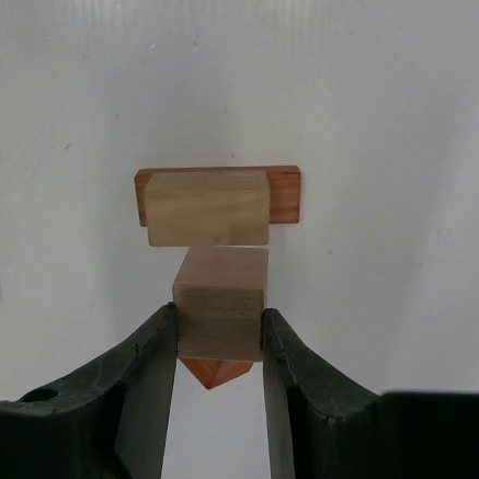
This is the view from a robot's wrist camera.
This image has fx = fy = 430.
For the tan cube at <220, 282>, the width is 0.029 m.
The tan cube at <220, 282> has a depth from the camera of 0.138 m.
